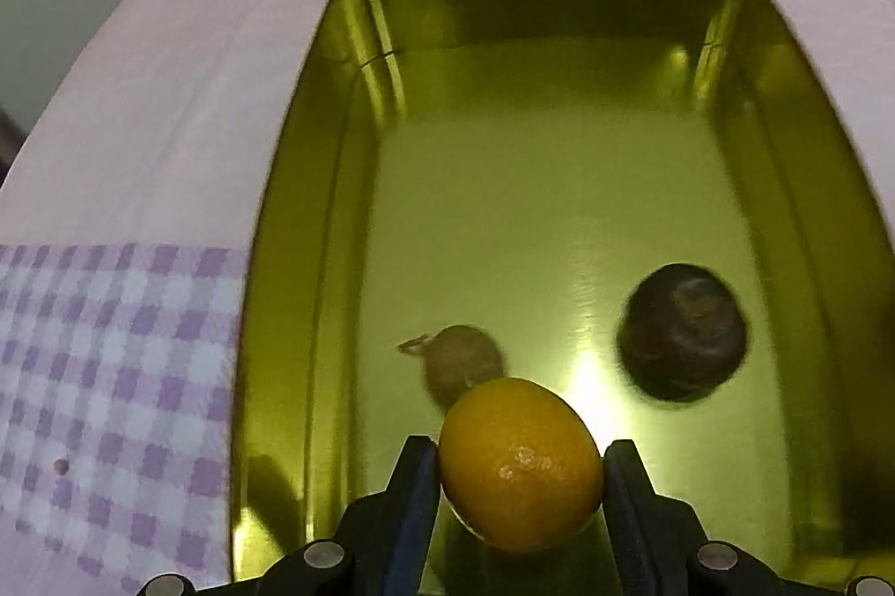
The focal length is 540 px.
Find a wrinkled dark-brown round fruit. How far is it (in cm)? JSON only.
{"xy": [683, 333], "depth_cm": 14.4}
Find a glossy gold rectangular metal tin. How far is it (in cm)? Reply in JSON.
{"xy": [890, 278], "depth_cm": 12.4}
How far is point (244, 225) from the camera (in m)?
0.190
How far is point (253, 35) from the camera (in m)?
0.241
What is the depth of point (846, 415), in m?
0.148
